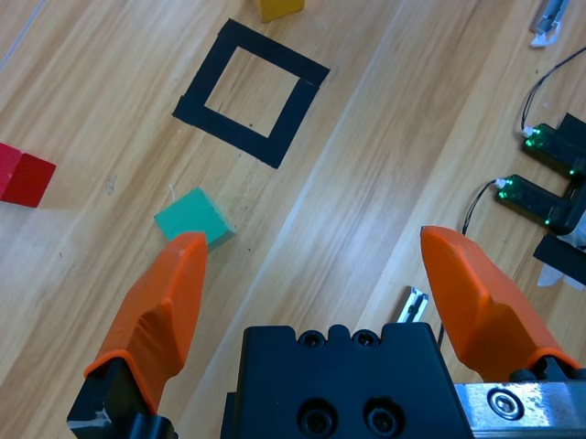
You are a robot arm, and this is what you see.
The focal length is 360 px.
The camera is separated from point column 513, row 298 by 94 mm.
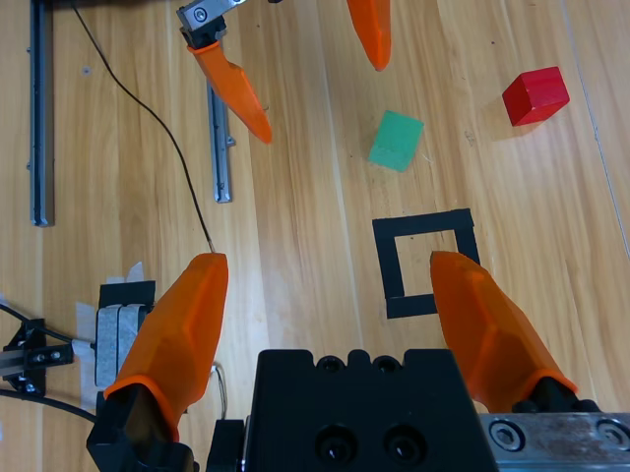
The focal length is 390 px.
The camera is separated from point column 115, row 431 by 73 mm.
